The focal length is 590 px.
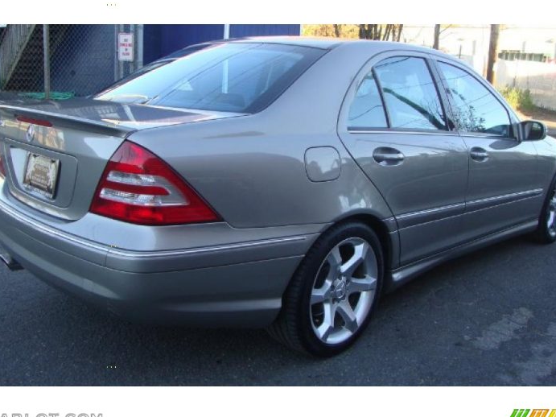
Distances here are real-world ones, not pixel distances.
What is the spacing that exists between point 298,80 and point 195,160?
0.79 meters

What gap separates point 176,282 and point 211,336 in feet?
3.01

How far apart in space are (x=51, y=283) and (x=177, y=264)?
0.70m

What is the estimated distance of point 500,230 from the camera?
435 centimetres

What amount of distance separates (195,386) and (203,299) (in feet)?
1.70

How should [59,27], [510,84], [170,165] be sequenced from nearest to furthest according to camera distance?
[170,165] < [59,27] < [510,84]

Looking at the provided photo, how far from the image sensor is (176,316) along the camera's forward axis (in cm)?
248

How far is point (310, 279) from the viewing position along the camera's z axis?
279 cm

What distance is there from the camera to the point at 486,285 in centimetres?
415

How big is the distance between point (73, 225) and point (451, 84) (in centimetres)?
258

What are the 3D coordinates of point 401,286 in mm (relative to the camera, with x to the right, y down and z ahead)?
(785, 492, 3771)

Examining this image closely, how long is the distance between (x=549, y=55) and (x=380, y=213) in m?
31.2

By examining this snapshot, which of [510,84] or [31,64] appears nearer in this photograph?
[31,64]

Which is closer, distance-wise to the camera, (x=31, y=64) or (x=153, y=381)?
(x=153, y=381)

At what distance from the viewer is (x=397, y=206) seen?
10.6ft

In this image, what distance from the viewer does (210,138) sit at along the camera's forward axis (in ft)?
8.12

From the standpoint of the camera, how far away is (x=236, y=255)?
2502 mm

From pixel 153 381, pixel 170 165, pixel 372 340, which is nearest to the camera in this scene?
pixel 170 165

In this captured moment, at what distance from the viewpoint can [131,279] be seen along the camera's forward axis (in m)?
2.31

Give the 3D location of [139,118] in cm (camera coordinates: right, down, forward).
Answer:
(-61, -40, 261)

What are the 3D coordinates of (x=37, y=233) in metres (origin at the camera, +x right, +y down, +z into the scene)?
(-1.09, 0.11, 2.66)

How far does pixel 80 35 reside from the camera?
50.1 ft

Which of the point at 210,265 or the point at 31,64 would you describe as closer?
the point at 210,265
